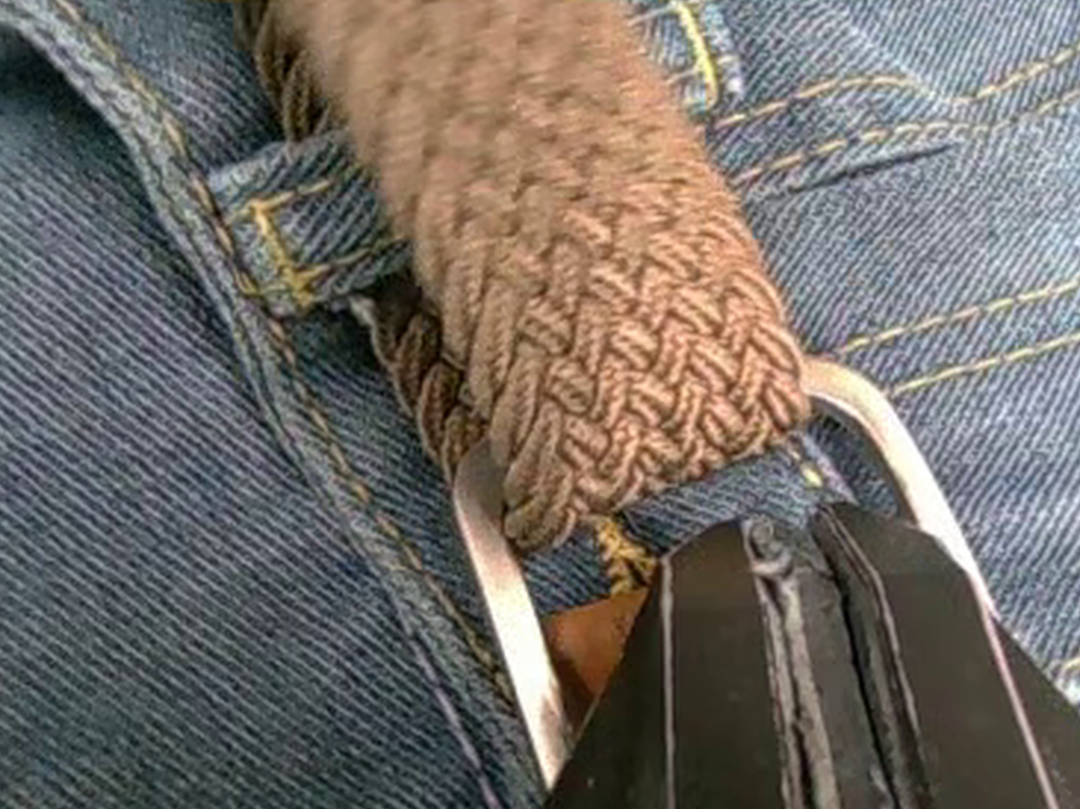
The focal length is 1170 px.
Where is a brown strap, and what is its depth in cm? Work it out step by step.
Position in the image: (591, 270)
Opposite edges: (378, 178), (643, 55)
Size in the image = √((643 − 378)² + (178 − 55)²) = 292 px
Real size ≈ 2.4 cm
Depth = focal length × real size ÷ size in the image = 1170 × 2.4 ÷ 292 = 9.6 cm
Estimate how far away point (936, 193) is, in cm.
12.5
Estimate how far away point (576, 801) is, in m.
0.06
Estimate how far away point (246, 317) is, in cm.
10.3
